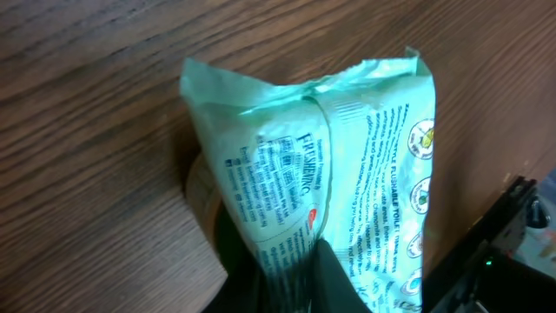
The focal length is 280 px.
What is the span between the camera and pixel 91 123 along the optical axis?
13.7 centimetres

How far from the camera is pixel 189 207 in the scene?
0.552 ft

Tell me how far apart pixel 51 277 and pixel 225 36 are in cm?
15.8

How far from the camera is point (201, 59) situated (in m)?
0.154

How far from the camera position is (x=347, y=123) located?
8.1 cm

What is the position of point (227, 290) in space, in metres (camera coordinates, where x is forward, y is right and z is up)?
(0.063, -0.012, -0.030)

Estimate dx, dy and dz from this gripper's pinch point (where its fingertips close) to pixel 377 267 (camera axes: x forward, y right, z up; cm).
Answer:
(0.5, 3.6, -0.5)

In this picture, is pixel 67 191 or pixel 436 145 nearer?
pixel 67 191

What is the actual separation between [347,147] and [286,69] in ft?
0.367

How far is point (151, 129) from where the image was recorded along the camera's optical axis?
0.151 m

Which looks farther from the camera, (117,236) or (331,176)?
(117,236)

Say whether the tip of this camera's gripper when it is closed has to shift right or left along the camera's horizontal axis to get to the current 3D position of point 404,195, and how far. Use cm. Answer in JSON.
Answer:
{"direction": "right", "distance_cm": 4.5}

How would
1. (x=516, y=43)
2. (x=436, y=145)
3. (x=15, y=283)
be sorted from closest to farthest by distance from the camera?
(x=15, y=283)
(x=436, y=145)
(x=516, y=43)

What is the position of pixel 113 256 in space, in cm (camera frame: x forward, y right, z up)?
(15.7, -9.3, -5.5)

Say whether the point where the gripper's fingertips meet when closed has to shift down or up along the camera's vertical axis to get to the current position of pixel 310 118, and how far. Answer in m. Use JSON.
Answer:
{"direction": "up", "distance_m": 0.044}

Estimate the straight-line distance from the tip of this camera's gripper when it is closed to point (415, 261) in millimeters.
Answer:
55

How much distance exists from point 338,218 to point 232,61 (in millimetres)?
115

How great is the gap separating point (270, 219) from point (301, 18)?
0.146 meters

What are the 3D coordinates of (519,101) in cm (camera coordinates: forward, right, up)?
(33.9, 29.2, 6.8)

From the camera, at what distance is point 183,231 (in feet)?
0.571

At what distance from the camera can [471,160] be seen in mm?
319

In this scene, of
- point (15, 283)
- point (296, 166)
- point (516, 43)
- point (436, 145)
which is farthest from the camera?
point (516, 43)

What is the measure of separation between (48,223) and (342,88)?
15.4 cm

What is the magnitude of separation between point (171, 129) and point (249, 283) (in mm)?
112

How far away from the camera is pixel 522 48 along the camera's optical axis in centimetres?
31.2

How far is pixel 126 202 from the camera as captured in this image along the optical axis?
15.4 centimetres

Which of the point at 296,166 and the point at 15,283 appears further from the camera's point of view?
the point at 15,283
